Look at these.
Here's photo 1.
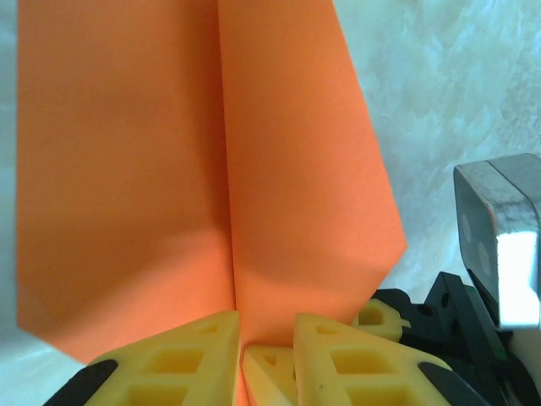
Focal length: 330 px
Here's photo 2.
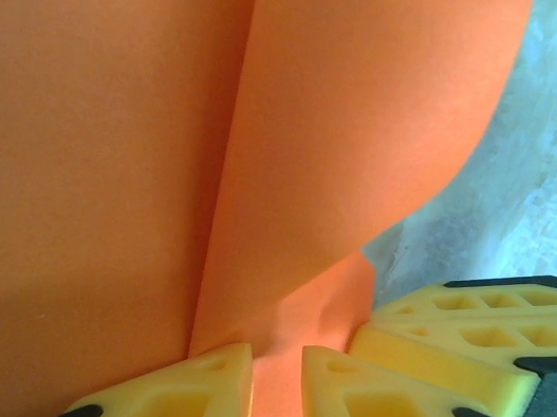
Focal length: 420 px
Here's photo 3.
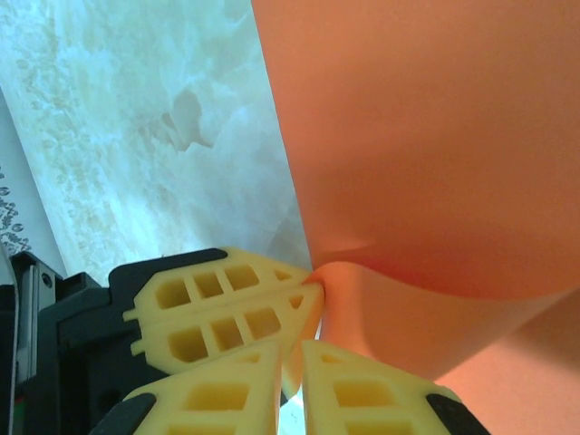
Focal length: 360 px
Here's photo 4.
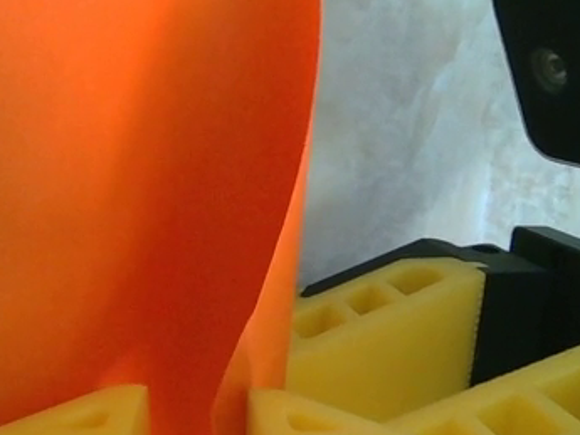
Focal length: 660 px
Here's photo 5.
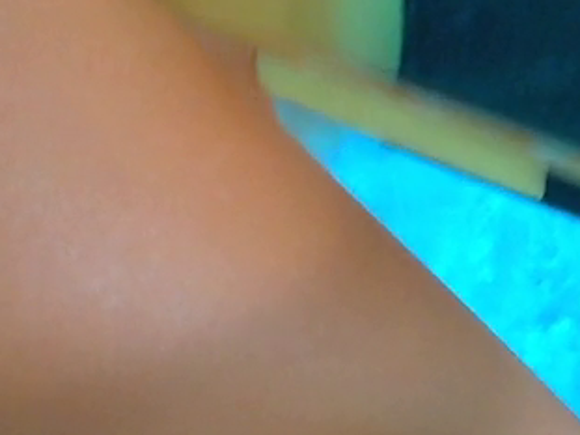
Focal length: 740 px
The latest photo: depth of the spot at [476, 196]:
22 cm.
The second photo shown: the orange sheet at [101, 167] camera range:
6 cm.
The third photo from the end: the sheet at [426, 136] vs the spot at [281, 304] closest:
The sheet at [426, 136].
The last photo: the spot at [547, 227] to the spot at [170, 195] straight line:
20 cm.
